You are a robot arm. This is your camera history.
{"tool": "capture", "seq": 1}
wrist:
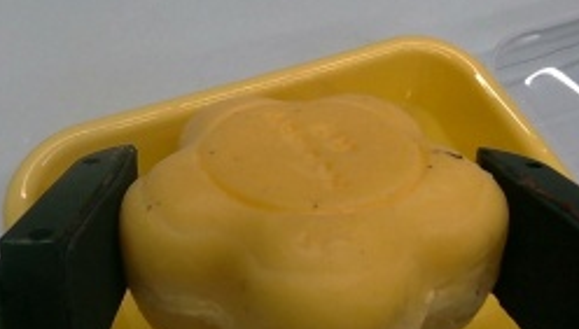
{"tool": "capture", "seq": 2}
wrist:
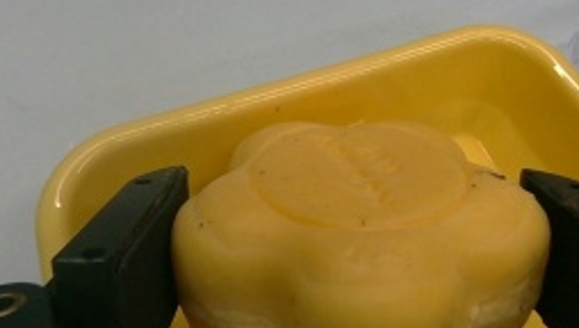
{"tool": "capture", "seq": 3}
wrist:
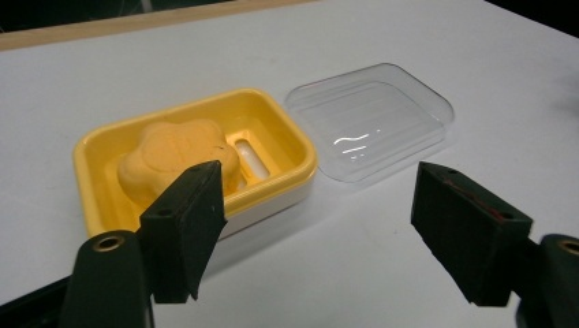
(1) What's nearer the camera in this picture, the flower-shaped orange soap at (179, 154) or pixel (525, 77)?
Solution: the flower-shaped orange soap at (179, 154)
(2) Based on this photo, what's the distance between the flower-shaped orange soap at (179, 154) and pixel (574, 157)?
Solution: 315 millimetres
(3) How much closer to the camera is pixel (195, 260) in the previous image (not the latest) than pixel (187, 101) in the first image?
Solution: 53 millimetres
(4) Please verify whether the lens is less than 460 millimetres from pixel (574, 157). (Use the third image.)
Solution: yes
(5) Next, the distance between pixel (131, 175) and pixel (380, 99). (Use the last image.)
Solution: 225 millimetres
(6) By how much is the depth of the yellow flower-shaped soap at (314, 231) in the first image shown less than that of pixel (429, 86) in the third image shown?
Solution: 239 millimetres
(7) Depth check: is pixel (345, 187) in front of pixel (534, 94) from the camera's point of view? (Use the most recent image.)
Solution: yes
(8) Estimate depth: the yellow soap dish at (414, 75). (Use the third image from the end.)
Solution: 150 millimetres
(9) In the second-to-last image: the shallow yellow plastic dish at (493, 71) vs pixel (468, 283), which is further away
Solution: the shallow yellow plastic dish at (493, 71)
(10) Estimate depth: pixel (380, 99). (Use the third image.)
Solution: 285 millimetres
